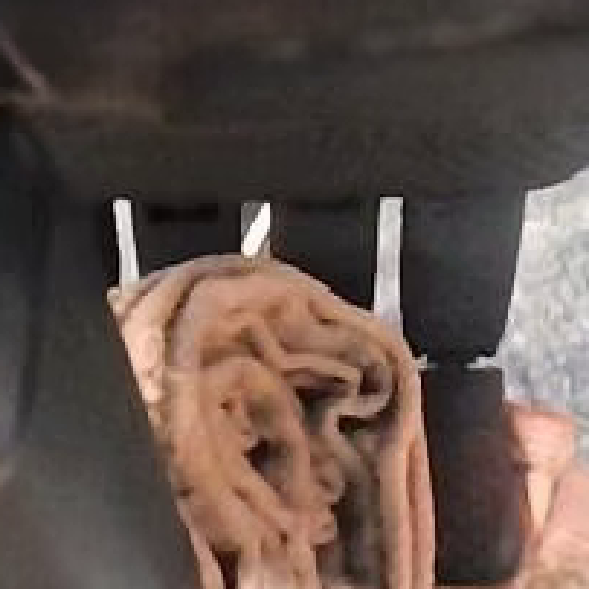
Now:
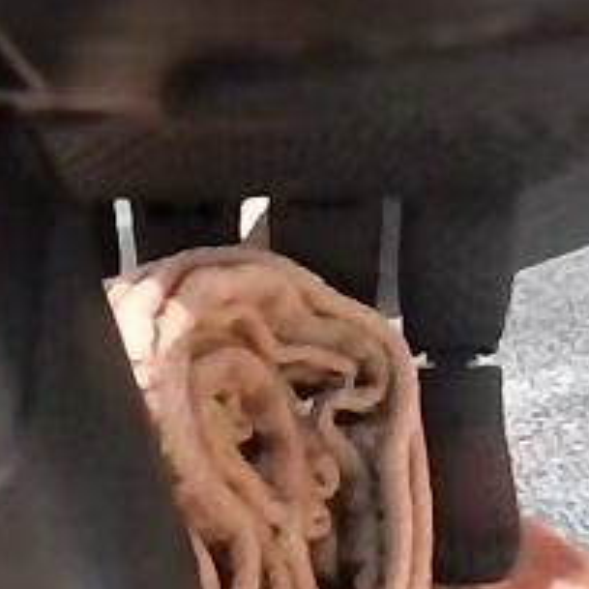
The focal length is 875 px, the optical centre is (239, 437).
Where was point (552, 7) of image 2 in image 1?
on the gripper
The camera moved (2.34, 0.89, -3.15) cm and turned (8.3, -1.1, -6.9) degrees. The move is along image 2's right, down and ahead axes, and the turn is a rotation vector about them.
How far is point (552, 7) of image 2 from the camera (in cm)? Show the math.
In image 1: it moves with the camera, so can't triangulate
Depth by eye ≈ 5.0 cm
